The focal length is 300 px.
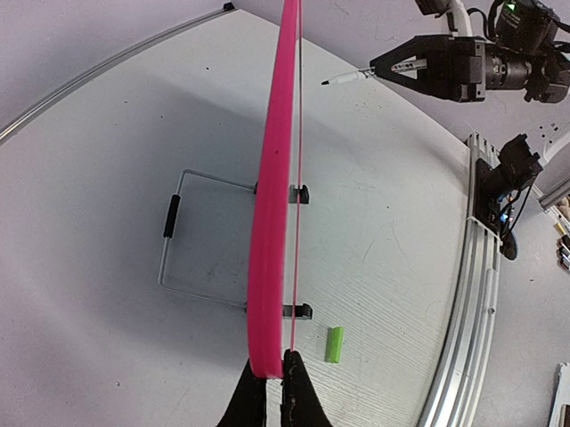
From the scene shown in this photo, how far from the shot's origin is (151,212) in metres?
0.34

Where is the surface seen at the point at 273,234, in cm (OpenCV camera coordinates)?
(-0.1, 0.5, 5.4)

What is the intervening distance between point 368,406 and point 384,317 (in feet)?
0.38

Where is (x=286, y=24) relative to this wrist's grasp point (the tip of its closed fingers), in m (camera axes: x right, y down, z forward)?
(0.003, -0.120, 0.004)

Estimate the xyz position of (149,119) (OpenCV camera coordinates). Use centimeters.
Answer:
(-19.4, -13.4, 41.7)

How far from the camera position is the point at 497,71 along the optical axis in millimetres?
242

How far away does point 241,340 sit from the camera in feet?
0.99

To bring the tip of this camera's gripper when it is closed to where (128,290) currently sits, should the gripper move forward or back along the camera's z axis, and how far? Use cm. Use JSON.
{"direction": "forward", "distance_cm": 19.8}

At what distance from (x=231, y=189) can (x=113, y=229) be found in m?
0.16

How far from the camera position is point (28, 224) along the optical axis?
0.29m

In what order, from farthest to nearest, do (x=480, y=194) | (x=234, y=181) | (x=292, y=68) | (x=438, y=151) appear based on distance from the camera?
(x=438, y=151) > (x=480, y=194) > (x=234, y=181) > (x=292, y=68)

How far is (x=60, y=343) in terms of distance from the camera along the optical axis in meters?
0.24

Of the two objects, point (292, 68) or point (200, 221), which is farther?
point (200, 221)

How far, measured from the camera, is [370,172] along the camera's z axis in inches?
18.92

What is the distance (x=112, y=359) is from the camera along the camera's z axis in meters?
0.25

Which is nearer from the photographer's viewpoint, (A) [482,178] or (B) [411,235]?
(B) [411,235]

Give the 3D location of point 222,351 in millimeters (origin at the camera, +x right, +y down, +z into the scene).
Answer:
(-58, 150, 289)

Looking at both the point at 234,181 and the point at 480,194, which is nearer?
the point at 234,181

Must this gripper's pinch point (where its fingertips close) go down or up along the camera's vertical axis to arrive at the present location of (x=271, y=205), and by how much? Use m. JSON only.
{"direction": "up", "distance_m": 0.052}

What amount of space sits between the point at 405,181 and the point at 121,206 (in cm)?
44.6

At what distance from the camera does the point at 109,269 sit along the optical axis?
0.30 metres

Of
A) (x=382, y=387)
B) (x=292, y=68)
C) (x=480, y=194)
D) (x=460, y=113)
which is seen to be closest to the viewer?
(x=292, y=68)

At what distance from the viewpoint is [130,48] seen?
50.9 cm

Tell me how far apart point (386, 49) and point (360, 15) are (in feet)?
0.34

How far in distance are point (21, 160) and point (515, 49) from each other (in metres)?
0.64

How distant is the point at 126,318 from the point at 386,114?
586mm

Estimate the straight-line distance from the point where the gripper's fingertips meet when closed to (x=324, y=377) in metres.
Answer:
0.25
